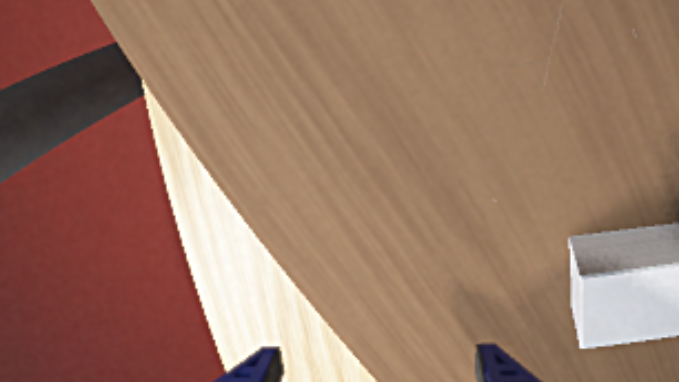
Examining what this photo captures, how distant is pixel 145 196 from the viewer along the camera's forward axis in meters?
1.146

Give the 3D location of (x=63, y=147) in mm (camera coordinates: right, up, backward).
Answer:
(-678, 111, -1148)

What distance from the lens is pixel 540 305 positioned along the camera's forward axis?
23.1 centimetres

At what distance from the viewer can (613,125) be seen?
18.5cm

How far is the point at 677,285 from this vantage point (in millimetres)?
174

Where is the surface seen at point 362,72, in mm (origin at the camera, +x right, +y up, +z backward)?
(9, 47, -203)

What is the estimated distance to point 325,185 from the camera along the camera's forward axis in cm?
23.0

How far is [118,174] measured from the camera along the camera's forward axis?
1138 millimetres

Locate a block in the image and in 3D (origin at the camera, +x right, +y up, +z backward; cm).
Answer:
(642, 283), at (11.9, -3.6, -17.8)

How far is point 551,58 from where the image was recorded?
18.1cm

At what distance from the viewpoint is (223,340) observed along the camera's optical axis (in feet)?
0.962
